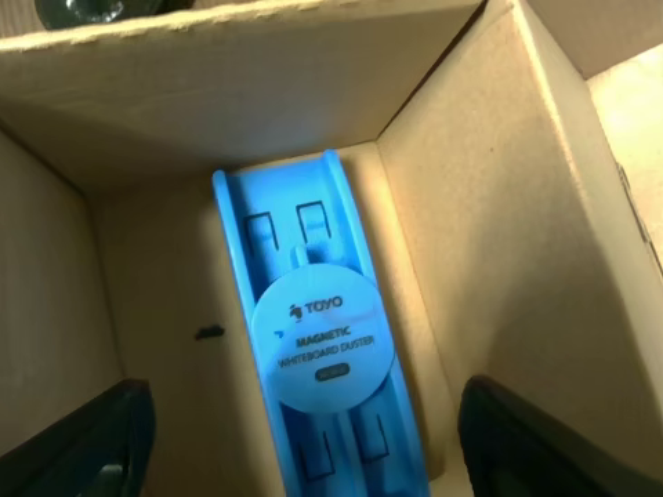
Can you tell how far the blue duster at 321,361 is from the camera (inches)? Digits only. 6
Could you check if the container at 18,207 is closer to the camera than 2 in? No
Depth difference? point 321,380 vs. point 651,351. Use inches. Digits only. 2
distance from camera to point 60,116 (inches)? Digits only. 4
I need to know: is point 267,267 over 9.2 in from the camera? No
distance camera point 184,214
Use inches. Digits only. 7
